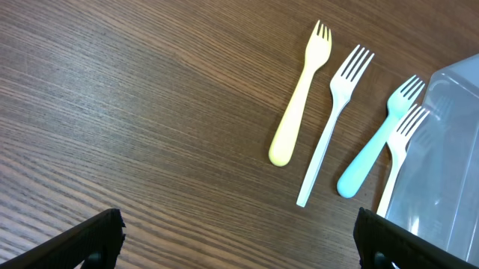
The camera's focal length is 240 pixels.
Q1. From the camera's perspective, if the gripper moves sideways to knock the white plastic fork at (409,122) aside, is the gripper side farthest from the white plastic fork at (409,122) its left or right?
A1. left

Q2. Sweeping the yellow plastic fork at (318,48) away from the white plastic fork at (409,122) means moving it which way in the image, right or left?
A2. left

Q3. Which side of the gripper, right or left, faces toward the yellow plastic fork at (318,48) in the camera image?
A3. right

